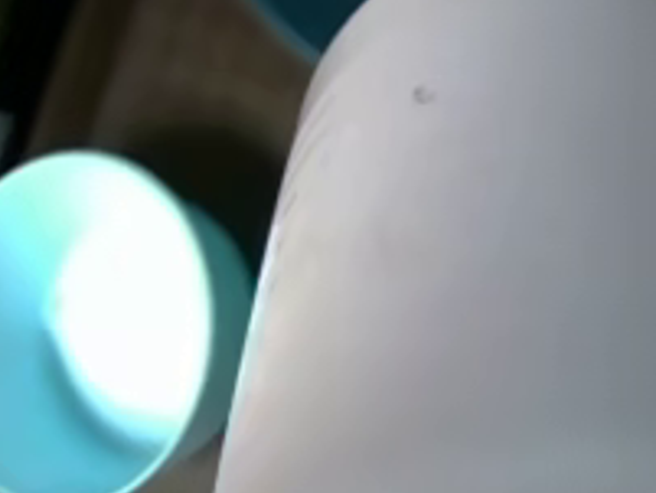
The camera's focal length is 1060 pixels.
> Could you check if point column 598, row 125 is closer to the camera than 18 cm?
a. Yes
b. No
a
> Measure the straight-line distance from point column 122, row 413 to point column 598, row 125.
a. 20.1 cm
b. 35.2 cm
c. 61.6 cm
b
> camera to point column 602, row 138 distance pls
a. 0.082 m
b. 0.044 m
a
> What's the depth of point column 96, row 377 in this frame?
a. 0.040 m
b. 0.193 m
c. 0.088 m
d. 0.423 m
d
